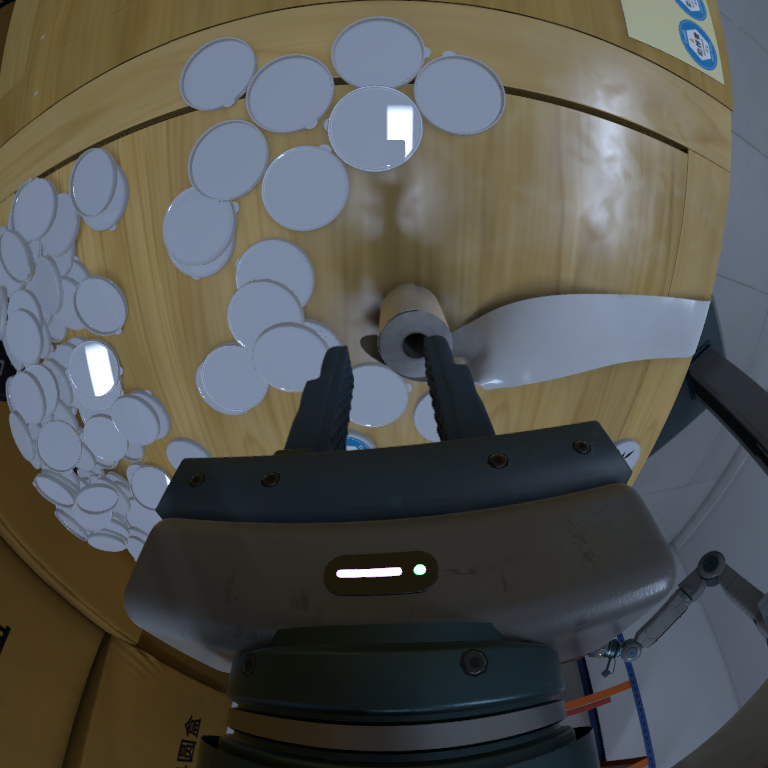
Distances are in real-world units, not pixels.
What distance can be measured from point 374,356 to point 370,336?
0.096 ft

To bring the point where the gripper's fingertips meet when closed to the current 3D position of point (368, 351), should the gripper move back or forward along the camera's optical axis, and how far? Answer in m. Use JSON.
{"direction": "forward", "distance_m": 0.033}

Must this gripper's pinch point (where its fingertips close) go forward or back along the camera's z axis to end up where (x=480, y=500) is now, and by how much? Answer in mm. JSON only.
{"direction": "back", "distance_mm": 102}

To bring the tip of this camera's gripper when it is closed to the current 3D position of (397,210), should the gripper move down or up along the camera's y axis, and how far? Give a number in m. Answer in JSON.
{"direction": "up", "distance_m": 0.092}

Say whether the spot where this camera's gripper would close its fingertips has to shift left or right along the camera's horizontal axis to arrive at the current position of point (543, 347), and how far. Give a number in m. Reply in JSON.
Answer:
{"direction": "right", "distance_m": 0.095}

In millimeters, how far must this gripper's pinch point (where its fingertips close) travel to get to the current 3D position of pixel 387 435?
123

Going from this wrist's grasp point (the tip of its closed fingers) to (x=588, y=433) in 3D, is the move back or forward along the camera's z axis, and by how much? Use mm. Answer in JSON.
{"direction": "back", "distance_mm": 92}

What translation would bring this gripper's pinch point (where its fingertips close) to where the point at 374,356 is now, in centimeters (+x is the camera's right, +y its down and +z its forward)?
(-0.7, -0.4, 3.0)

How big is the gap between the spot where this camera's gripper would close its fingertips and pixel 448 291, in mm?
79

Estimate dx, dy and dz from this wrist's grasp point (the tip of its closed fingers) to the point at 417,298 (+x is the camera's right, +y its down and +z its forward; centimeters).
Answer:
(1.6, -3.5, 1.9)

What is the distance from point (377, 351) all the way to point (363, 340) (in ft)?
0.044

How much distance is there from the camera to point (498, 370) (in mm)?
191

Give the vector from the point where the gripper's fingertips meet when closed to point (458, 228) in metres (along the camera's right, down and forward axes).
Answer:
(0.044, -0.083, 0.028)

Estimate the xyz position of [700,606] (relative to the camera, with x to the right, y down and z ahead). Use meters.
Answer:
(2.208, 1.552, 1.286)

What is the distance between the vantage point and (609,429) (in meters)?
0.270

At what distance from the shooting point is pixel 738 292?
0.856 meters

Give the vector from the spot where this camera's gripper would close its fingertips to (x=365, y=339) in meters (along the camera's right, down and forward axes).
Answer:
(-0.013, -0.016, 0.047)

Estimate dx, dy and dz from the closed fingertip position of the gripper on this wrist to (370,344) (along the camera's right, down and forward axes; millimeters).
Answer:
(-10, -12, 43)

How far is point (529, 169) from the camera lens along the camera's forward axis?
16.9 cm
